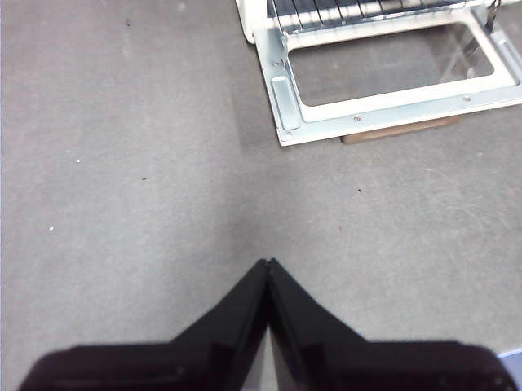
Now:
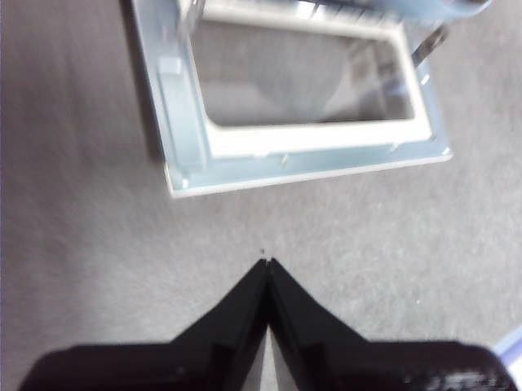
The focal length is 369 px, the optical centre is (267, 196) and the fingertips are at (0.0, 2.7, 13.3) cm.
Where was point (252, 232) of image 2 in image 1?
[350, 178]
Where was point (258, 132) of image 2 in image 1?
[339, 104]
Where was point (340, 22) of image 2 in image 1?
[406, 22]
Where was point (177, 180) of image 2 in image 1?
[283, 136]
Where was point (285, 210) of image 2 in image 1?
[378, 162]
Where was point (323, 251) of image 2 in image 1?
[417, 190]
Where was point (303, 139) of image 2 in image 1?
[377, 102]
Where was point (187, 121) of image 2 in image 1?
[289, 106]
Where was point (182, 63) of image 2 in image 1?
[286, 76]
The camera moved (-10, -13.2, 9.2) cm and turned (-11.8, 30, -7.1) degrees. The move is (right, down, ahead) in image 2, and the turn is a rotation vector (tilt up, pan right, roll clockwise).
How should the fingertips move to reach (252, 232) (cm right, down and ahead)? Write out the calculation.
In image 1: (350, 178)
Lens distortion: small
Corrected for the turn = (350, 178) rotated by (11.8, -30, 7.1) degrees = (158, 96)
Parallax in y = 96 - 232 = -136 px
Pixels from centre = 96 - 196 = -100 px
Depth = (focal length * move down - pixels from centre * move ahead) / parallax = (369 * (-13.2) - (-100) * 9.2) / (-136) = (-4870.8 - (-920)) / (-136) = -3950.8 / (-136) = 29.1 cm
Right of the camera = (x - centre x) * depth / focal length = (252 - 267) * 29.1 / 369 = -1.2 cm
Down from the camera = (y - centre y) * depth / focal length = (232 - 196) * 29.1 / 369 = 2.8 cm
From the fingertips = (right, down, depth) - fingertips = (-1.2, 2.8, 29.1) - (0.0, 2.7, 13.3) = (-1.2, 0.1, 15.8) cm
Between the fingers? no
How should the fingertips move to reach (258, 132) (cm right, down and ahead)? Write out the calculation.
In image 1: (339, 104)
Lens distortion: small
Corrected for the turn = (339, 104) rotated by (11.8, -30, 7.1) degrees = (156, 10)
Parallax in y = 10 - 132 = -122 px
Pixels from centre = 10 - 196 = -186 px
Depth = (focal length * move down - pixels from centre * move ahead) / parallax = (369 * (-13.2) - (-186) * 9.2) / (-122) = (-4870.8 - (-1711.2)) / (-122) = -3159.6 / (-122) = 25.9 cm
Right of the camera = (x - centre x) * depth / focal length = (258 - 267) * 25.9 / 369 = -0.6 cm
Down from the camera = (y - centre y) * depth / focal length = (132 - 196) * 25.9 / 369 = -4.5 cm
From the fingertips = (right, down, depth) - fingertips = (-0.6, -4.5, 25.9) - (0.0, 2.7, 13.3) = (-0.6, -7.2, 12.6) cm
Between the fingers? no
